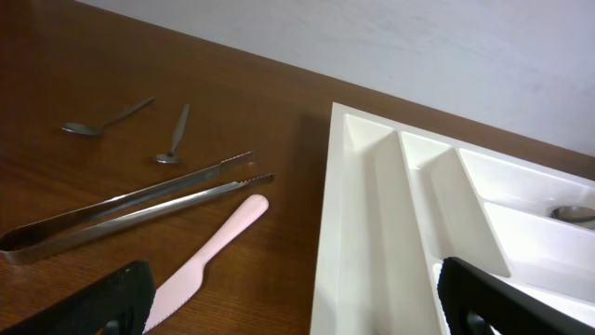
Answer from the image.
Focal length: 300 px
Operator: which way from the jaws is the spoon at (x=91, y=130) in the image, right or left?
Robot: Left
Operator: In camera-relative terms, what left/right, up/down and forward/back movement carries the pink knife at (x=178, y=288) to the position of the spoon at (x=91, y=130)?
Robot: 13.6 cm to the left; 13.0 cm up; 10.1 cm forward
